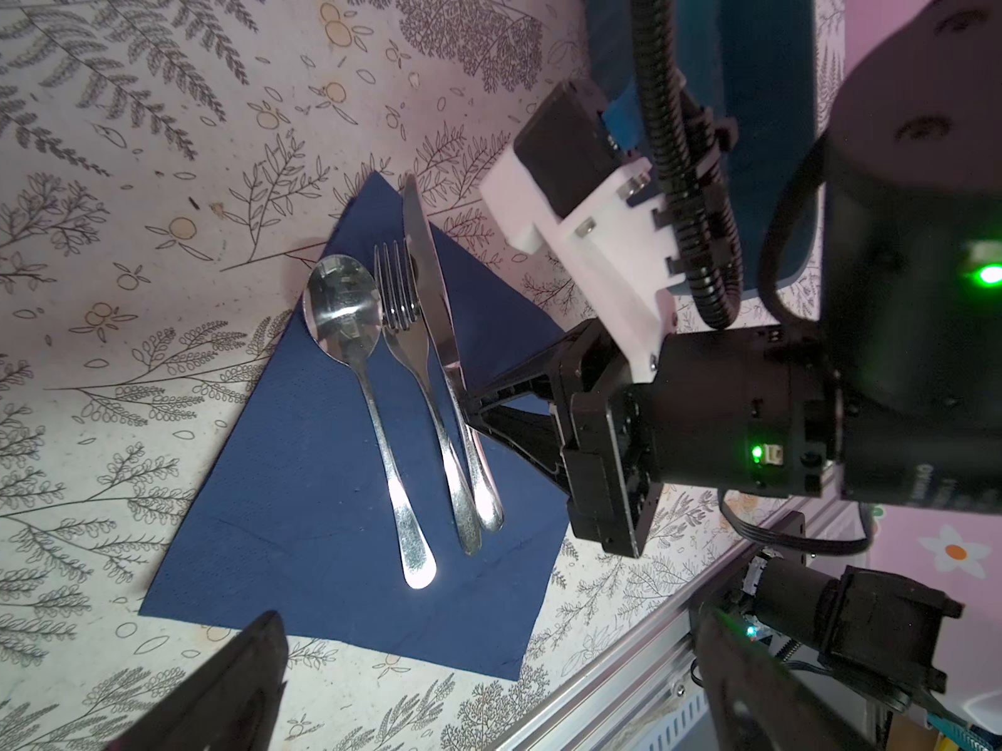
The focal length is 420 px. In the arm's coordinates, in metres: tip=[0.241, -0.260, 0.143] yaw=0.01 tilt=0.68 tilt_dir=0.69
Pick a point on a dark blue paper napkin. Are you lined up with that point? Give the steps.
Dark blue paper napkin: at (301, 487)
Where the gripper would land, going straight down: (345, 492)
Gap right in the picture ≈ -0.019 m
Gap up in the picture ≈ 0.005 m
Picture right, in the arm's axes = (cos(yaw), sin(yaw)) = (cos(0.01), sin(0.01)) = (1.000, 0.010)
Picture up, in the arm's axes = (-sin(yaw), cos(yaw)) = (-0.010, 1.000)
Move = gap right × picture right + gap up × picture up = -0.019 × (1.000, 0.010) + 0.005 × (-0.010, 1.000) = (-0.019, 0.005) m
New position = tip + move = (0.241, -0.260) + (-0.019, 0.005) = (0.222, -0.255) m
Distance to move = √((-0.019)² + 0.005²) = 0.01965 m
Lined up (within 0.02 m)? 0.01965 < 0.02, so yes
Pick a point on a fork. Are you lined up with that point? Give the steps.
Fork: at (413, 345)
Where the gripper would land, going straight down: (345, 492)
Gap right in the picture ≈ 0.035 m
Gap up in the picture ≈ 0.068 m
Picture right, in the arm's axes = (cos(yaw), sin(yaw)) = (cos(0.01), sin(0.01)) = (1.000, 0.010)
Picture up, in the arm's axes = (-sin(yaw), cos(yaw)) = (-0.010, 1.000)
Move = gap right × picture right + gap up × picture up = 0.035 × (1.000, 0.010) + 0.068 × (-0.010, 1.000) = (0.034, 0.068) m
New position = tip + move = (0.241, -0.260) + (0.034, 0.068) = (0.275, -0.192) m
Distance to move = √(0.034² + 0.068²) = 0.076 m
Lined up (within 0.02 m)? 0.076 ≥ 0.02, so no
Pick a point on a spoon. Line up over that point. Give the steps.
Spoon: at (344, 311)
Where the gripper would land, going straight down: (345, 492)
Gap right in the picture ≈ -0.001 m
Gap up in the picture ≈ 0.080 m
Picture right, in the arm's axes = (cos(yaw), sin(yaw)) = (cos(0.01), sin(0.01)) = (1.000, 0.010)
Picture up, in the arm's axes = (-sin(yaw), cos(yaw)) = (-0.010, 1.000)
Move = gap right × picture right + gap up × picture up = -0.001 × (1.000, 0.010) + 0.080 × (-0.010, 1.000) = (-0.002, 0.080) m
New position = tip + move = (0.241, -0.260) + (-0.002, 0.080) = (0.239, -0.180) m
Distance to move = √((-0.002)² + 0.080²) = 0.080 m
Lined up before the move (within 0.02 m)? 0.080 ≥ 0.02, so no
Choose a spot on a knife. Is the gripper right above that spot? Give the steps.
Knife: at (431, 279)
Where the gripper would land, going straight down: (345, 492)
Gap right in the picture ≈ 0.045 m
Gap up in the picture ≈ 0.100 m
Picture right, in the arm's axes = (cos(yaw), sin(yaw)) = (cos(0.01), sin(0.01)) = (1.000, 0.010)
Picture up, in the arm's axes = (-sin(yaw), cos(yaw)) = (-0.010, 1.000)
Move = gap right × picture right + gap up × picture up = 0.045 × (1.000, 0.010) + 0.100 × (-0.010, 1.000) = (0.044, 0.100) m
New position = tip + move = (0.241, -0.260) + (0.044, 0.100) = (0.285, -0.160) m
Distance to move = √(0.044² + 0.100²) = 0.109 m
Lined up (within 0.02 m)? 0.109 ≥ 0.02, so no
